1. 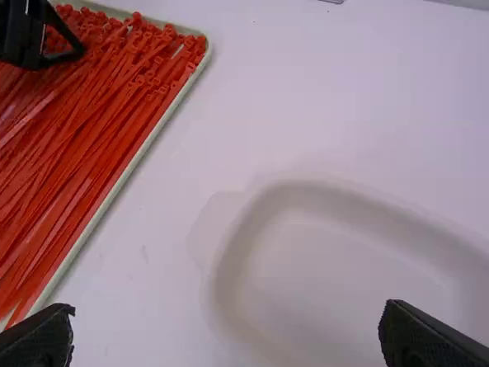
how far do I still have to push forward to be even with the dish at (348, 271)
12.9 centimeters
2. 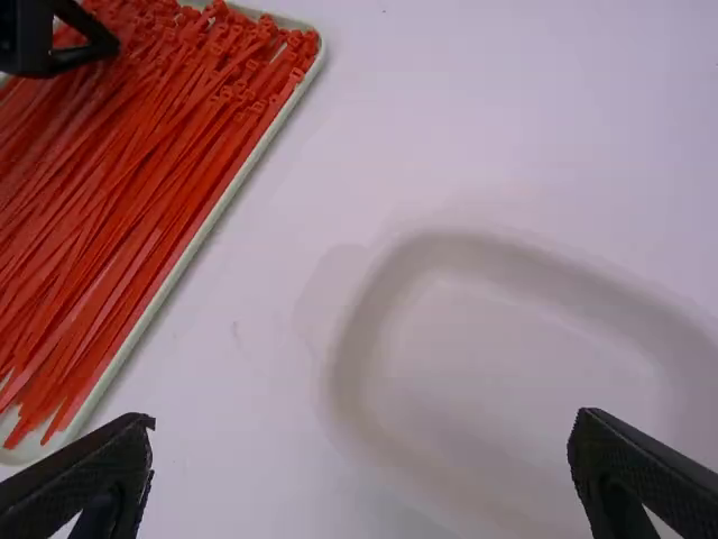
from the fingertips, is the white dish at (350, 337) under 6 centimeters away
no
